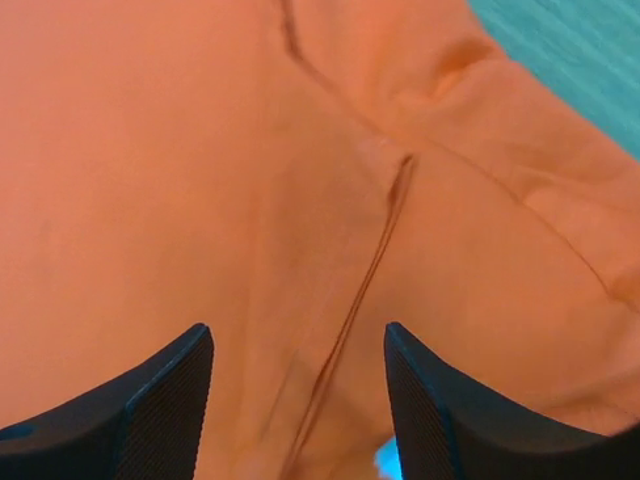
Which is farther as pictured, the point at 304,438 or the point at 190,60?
the point at 190,60

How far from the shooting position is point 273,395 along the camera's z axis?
8.53 inches

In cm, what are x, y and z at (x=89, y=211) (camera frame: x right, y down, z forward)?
(-10.8, -1.3, 24.2)

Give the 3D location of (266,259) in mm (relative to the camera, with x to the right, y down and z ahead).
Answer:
(-23, 8, 225)

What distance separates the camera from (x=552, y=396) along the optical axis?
7.91 inches

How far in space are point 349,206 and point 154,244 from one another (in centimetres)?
9.0

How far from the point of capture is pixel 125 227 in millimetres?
238

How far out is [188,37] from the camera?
0.240 m

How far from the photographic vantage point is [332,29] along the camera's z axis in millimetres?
230

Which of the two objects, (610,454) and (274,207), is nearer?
(610,454)

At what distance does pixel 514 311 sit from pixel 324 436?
0.305 feet

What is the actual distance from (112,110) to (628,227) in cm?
22.9

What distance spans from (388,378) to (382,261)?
0.261 ft

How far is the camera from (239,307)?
0.227 metres

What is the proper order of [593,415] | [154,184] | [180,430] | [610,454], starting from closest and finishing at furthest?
[610,454] < [180,430] < [593,415] < [154,184]

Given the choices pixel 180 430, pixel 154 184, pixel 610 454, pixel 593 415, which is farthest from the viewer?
pixel 154 184

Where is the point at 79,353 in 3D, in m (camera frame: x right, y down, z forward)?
(-0.113, 0.053, 0.238)

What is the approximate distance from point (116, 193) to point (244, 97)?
0.074 m

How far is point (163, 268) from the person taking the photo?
0.767 ft

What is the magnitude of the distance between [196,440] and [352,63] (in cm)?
16.7

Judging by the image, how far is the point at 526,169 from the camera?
211 millimetres

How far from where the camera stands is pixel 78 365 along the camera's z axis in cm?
23.8
